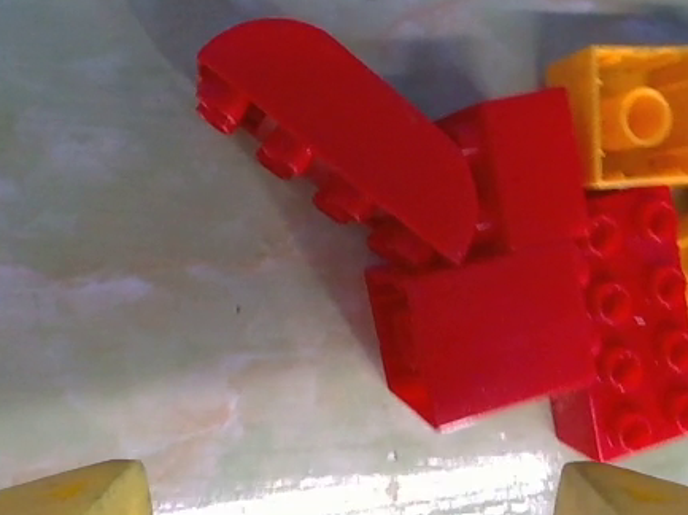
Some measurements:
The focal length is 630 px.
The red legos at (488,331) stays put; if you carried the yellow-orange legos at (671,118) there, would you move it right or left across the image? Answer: left
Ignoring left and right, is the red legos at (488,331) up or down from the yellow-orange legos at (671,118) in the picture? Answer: down
